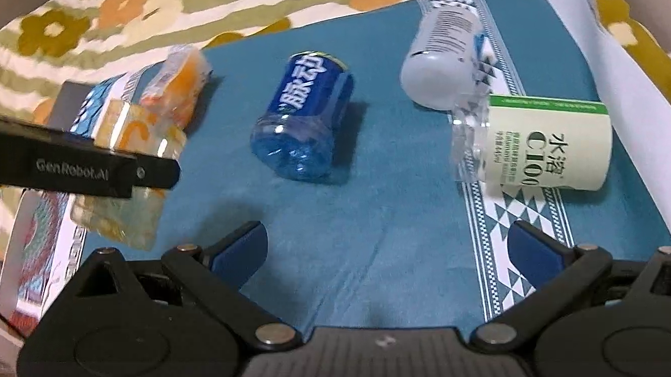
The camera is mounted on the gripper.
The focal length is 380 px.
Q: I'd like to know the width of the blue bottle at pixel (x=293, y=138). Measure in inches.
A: 2 in, roughly.
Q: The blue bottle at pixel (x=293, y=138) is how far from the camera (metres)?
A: Somewhere near 0.26 m.
